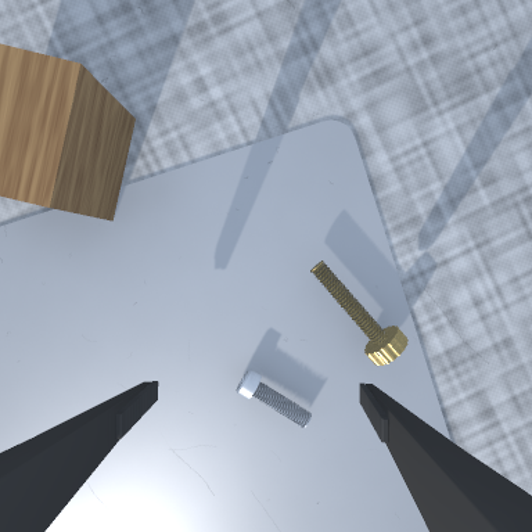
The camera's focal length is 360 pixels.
The straight-line distance between the gripper tips and the cube located at x=22, y=126 is 13 cm.
For pointing at the bolt located at x=381, y=341, the required shift in the wrist image is up.
The forward offset of the bolt located at x=272, y=398 from the gripper's fingertips along the tool axis is 2 cm.
The photo places the bolt located at x=381, y=341 at a depth of 16 cm.
